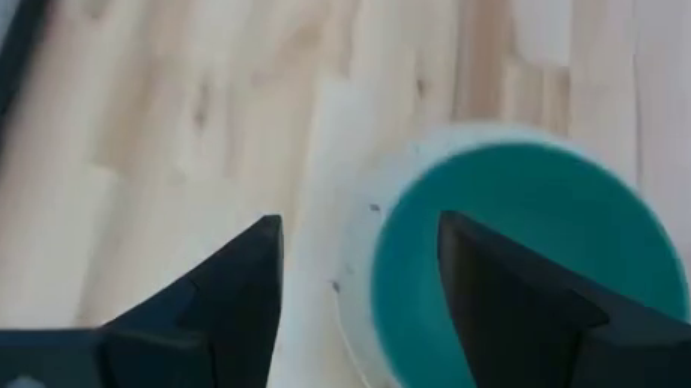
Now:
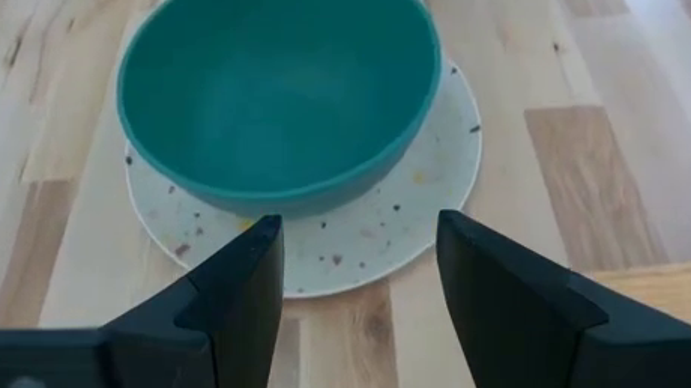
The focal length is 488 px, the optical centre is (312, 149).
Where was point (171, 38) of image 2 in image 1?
[407, 211]
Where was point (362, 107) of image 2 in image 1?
hidden
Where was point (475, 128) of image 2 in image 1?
hidden
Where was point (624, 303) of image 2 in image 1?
on the gripper
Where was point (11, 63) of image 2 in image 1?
[201, 121]
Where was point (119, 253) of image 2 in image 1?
[323, 369]
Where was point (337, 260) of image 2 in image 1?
out of view
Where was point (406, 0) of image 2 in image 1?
[658, 237]
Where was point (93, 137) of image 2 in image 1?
[292, 235]
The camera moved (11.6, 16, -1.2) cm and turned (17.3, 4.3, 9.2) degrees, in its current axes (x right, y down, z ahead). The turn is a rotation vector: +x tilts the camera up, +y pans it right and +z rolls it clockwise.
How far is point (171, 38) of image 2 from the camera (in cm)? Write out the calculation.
In image 1: (407, 211)
Lens distortion: small
Corrected for the turn = (407, 211) rotated by (-17.3, -4.3, -9.2) degrees = (397, 354)
Parallax in y = 354 − 38 = 316 px
Pixels from centre = 354 − 149 = 205 px
Depth = (focal length × move down − pixels from centre × move ahead) / parallax = (488 × 16 − 205 × (-1.2)) / 316 = (7808 − (-246)) / 316 = 8054 / 316 = 25.5 cm
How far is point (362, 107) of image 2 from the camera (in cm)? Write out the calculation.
In image 1: hidden, so can't triangulate
Depth by eye ≈ 27.5 cm
